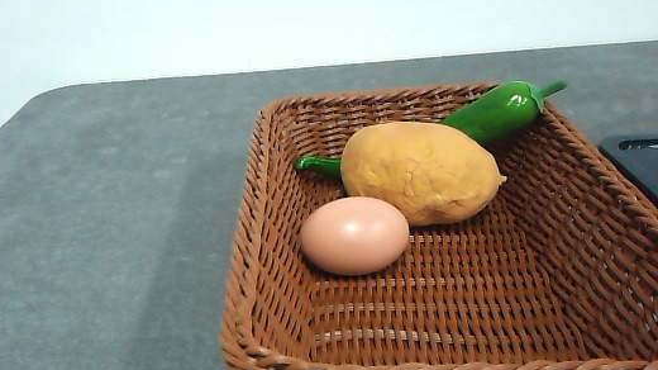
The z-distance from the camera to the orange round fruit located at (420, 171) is 32.3 cm.
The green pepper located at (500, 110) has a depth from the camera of 36.4 cm.
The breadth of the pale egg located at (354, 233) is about 5.9 cm.
